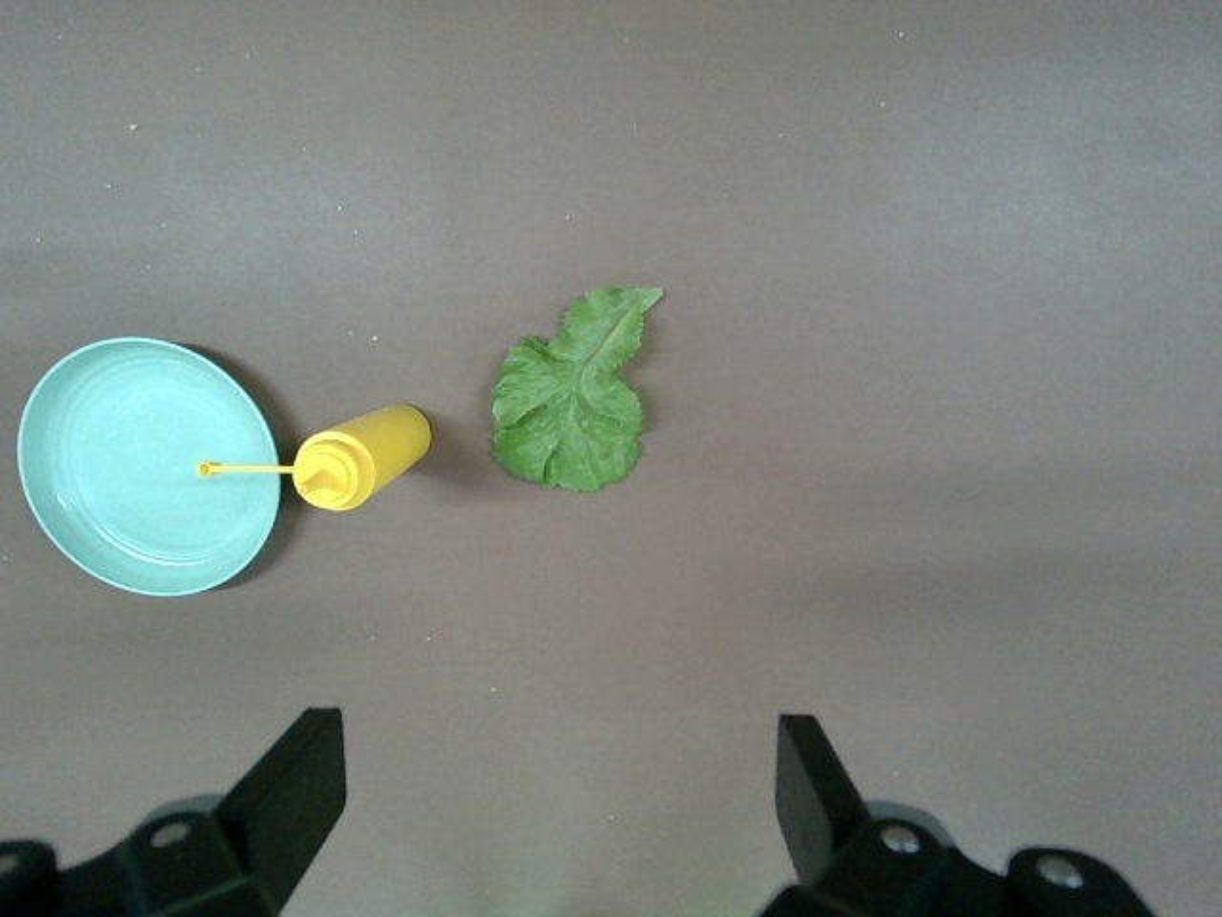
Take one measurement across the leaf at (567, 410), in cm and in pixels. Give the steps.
Real size ≈ 14.3 cm
Edge pixels: (557, 486), (584, 297)
Apparent size = √((584 - 557)² + (486 - 297)²) = 191 px
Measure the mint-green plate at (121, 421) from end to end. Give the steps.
Real size ≈ 20.0 cm
Edge pixels: (51, 369), (246, 565)
Apparent size = √((246 - 51)² + (565 - 369)²) = 276 px
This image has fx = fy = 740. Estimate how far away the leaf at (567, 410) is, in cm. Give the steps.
Depth = focal length · real size / apparent size = 740 · 14.3 / 191 = 55.4 cm
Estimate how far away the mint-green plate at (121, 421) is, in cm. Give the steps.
Depth = focal length · real size / apparent size = 740 · 20.0 / 276 = 53.6 cm
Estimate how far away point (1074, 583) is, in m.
0.575
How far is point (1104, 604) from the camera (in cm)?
57.8
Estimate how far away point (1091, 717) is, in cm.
59.6
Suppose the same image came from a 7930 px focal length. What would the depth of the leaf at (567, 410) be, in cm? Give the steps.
Depth = focal length · real size / apparent size = 7930 · 14.3 / 191 = 593.7 cm
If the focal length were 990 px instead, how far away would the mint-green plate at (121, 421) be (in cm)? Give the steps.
Depth = focal length · real size / apparent size = 990 · 20.0 / 276 = 71.7 cm
